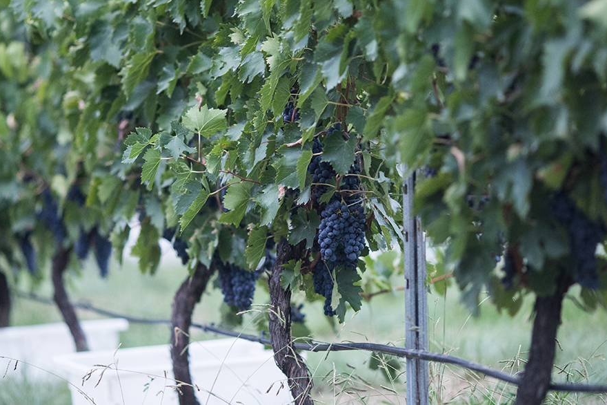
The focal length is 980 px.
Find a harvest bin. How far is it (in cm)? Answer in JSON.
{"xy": [37, 347], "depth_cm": 342.5}
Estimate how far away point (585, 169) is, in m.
1.506
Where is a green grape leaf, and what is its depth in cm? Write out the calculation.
Position in the image: (147, 248)
Endpoints: (147, 221), (147, 271)
Size in the image = 271 - 221 = 50 px
Actual size ≈ 12.4 cm
Depth = focal length × actual size / size in the image = 980 × 12.4 / 50 = 243.0 cm
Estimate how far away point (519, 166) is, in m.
1.483
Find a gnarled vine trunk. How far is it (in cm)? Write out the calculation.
Position in the image: (64, 298)
Endpoints: (56, 251), (78, 350)
Size in the image = √((78 - 56)² + (350 - 251)²) = 101 px
Actual size ≈ 32.5 cm
Depth = focal length × actual size / size in the image = 980 × 32.5 / 101 = 315.3 cm
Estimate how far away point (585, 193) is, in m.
1.503
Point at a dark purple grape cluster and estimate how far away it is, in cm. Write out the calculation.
Position in the image: (579, 238)
Endpoints: (563, 190), (596, 288)
Size in the image = √((596 - 563)² + (288 - 190)²) = 103 px
Actual size ≈ 16.2 cm
Depth = focal length × actual size / size in the image = 980 × 16.2 / 103 = 154.1 cm
